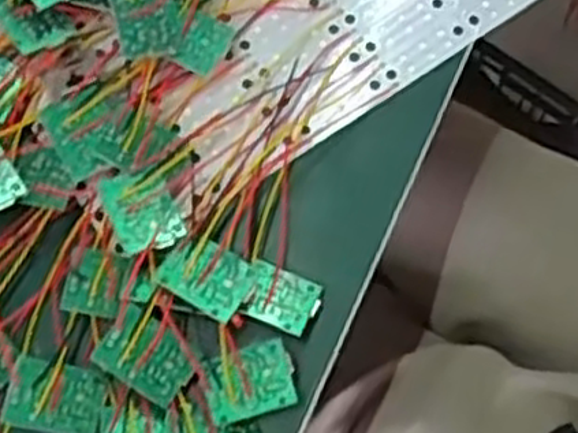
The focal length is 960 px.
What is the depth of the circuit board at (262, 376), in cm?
37.5
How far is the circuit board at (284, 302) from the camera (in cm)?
38.7
